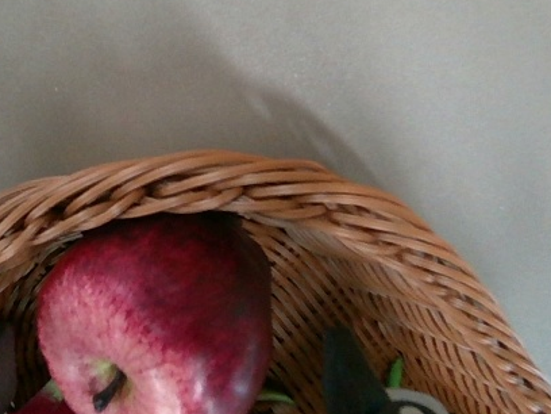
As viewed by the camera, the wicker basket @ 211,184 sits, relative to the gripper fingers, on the right.
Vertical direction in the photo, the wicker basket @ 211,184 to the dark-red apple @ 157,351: down.
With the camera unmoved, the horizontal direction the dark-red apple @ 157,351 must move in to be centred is right.
